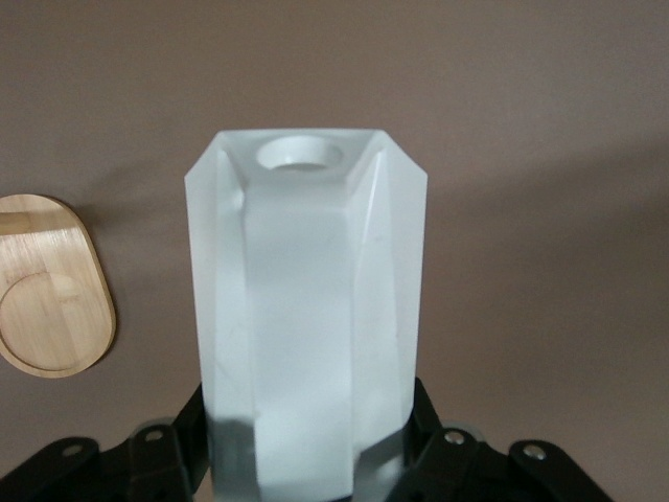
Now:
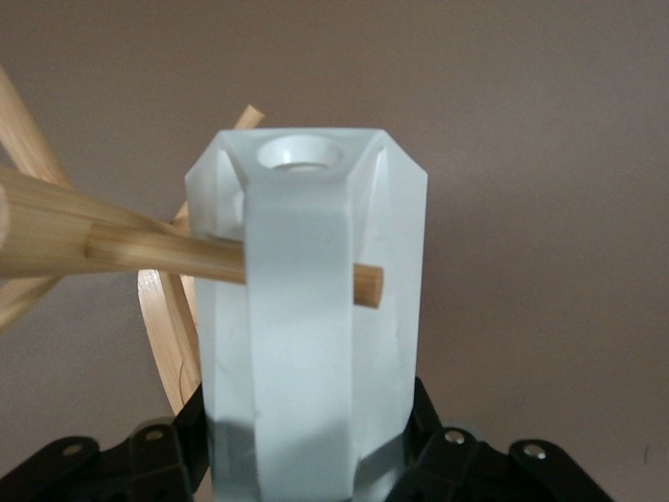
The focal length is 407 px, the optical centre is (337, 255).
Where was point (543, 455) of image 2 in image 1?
on the gripper
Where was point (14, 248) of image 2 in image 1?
out of view
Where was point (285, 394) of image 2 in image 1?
moved
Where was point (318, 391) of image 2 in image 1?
moved
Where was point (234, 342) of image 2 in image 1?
moved
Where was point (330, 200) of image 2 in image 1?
moved
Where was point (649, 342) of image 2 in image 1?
hidden
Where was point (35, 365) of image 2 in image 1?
out of view
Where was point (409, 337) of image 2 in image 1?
on the gripper
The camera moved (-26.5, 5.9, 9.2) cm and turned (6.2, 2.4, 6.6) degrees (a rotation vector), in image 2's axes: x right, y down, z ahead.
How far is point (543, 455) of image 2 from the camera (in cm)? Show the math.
Match in image 1: it moves with the camera, so can't triangulate
Depth ≈ 10.1 cm
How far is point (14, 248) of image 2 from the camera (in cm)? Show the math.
Match in image 1: out of view, so can't triangulate
Depth ≈ 7.8 cm
